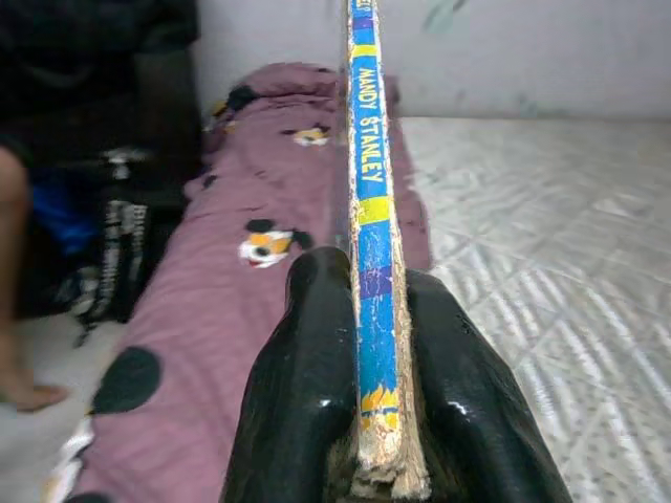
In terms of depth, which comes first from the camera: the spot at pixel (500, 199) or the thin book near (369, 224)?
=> The thin book near (369, 224)
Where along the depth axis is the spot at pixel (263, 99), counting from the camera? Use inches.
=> Approx. 47.3in
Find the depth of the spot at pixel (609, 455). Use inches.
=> Approx. 17.6in
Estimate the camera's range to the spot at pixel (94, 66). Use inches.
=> Approx. 34.6in
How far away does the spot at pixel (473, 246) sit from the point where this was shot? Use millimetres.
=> Approx. 750mm
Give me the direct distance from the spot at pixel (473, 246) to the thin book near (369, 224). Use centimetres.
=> Approx. 70.7cm
